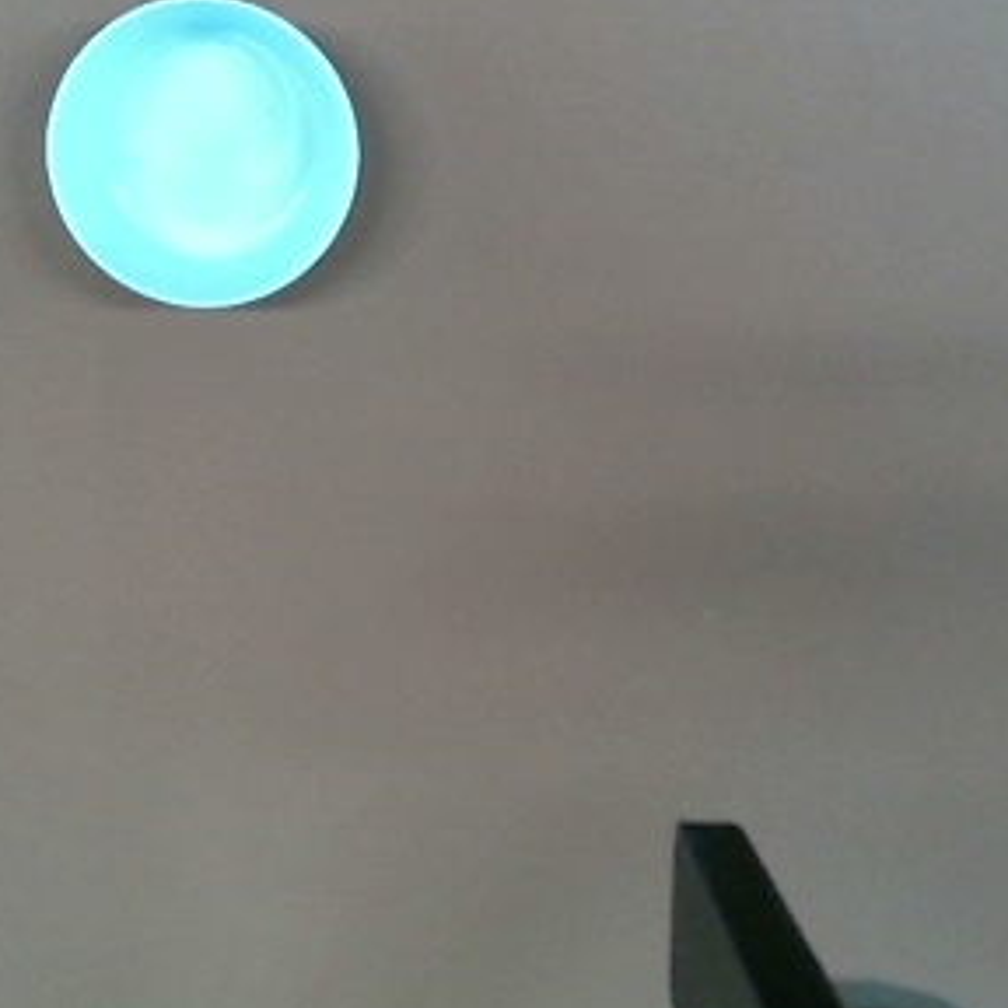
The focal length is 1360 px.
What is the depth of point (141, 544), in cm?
60.4
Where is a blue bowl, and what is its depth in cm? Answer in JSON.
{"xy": [201, 124], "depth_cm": 56.2}
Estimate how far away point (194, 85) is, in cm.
55.8
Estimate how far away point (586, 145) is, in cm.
57.3
